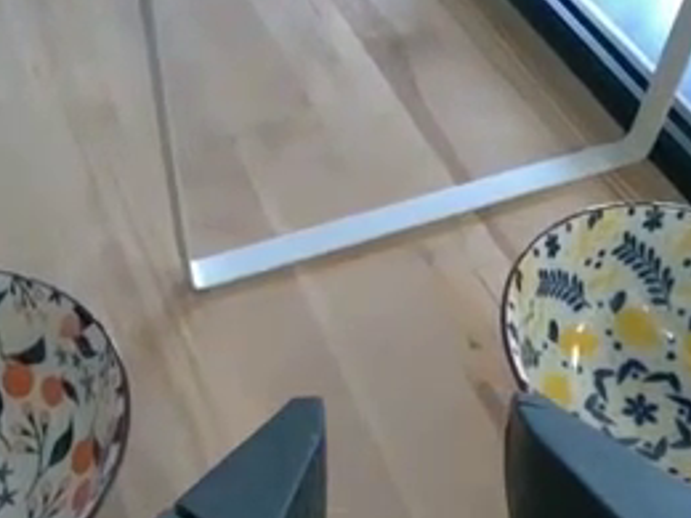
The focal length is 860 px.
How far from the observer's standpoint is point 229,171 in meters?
0.399

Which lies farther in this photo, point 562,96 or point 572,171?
point 562,96

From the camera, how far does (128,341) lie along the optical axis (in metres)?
0.338

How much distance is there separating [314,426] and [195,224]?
292 millimetres

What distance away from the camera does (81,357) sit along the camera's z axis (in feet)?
0.924

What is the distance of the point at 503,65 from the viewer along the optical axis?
0.458 m

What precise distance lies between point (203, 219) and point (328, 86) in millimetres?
108

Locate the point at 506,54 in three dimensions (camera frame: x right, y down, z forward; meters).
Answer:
(0.086, -0.109, 0.463)

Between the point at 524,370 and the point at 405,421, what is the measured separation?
0.063 metres

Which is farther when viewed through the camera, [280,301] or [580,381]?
[280,301]

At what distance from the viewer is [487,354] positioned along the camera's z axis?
340 mm

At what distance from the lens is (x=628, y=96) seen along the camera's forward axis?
42.3 centimetres

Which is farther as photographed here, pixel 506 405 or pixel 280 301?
pixel 280 301

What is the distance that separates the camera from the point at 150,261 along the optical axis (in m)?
0.364

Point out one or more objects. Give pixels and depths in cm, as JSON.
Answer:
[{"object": "yellow-flowered bowl", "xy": [687, 346], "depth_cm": 32.6}]

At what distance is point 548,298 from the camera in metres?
0.315

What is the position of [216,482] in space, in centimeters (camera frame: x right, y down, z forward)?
(-1.2, 2.1, 7.9)

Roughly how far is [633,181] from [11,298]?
10.95 inches
